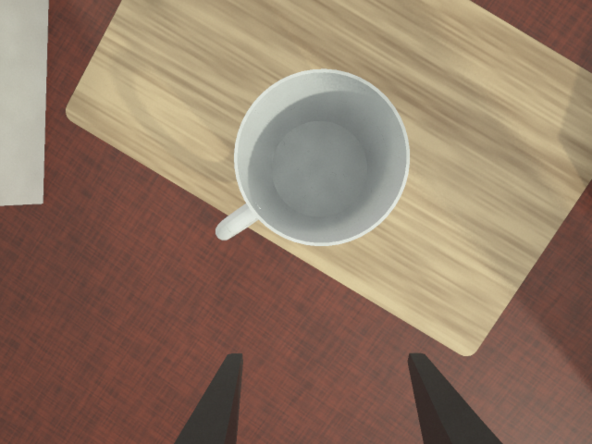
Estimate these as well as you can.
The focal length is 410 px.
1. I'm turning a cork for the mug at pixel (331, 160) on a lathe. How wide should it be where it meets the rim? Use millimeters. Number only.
82
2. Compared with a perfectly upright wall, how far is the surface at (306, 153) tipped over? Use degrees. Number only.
90
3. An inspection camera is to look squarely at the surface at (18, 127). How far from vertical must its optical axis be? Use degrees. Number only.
90
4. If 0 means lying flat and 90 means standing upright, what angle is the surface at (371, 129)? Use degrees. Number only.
86
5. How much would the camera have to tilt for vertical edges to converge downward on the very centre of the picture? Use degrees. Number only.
5
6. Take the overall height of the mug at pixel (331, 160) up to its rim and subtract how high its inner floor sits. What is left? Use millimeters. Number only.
98
